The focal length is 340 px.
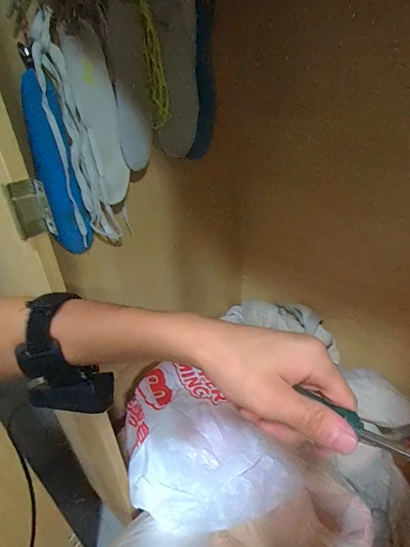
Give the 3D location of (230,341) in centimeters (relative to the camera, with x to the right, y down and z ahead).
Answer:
(1.8, 4.7, 24.1)

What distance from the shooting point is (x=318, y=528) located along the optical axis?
20.03 inches

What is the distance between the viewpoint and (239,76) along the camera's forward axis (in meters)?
0.70

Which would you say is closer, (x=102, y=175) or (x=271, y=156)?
(x=102, y=175)

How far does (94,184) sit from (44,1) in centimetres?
22.8

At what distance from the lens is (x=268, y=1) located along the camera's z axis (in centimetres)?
65.5

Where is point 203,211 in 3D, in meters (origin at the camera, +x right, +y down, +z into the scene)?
(-0.003, -0.156, 0.868)

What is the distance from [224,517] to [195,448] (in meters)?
0.11

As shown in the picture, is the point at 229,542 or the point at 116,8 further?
the point at 229,542

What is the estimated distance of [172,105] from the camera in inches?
24.89

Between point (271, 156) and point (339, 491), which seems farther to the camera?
point (271, 156)

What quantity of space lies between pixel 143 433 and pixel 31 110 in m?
0.52

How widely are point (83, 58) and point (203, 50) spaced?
0.23 metres

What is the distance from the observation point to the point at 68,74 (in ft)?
1.57

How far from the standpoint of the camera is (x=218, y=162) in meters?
0.79

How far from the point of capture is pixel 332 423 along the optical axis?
0.684 feet

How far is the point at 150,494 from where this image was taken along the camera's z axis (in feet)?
1.83

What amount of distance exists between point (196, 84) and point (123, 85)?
157 mm

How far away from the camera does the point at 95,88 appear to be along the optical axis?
516 mm

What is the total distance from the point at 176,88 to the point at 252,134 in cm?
23.6

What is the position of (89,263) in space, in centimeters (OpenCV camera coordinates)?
(-26.5, -2.3, 79.0)

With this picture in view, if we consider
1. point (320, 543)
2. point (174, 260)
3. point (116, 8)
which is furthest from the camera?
point (174, 260)

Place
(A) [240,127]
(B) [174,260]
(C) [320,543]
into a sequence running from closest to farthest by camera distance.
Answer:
(C) [320,543] → (A) [240,127] → (B) [174,260]
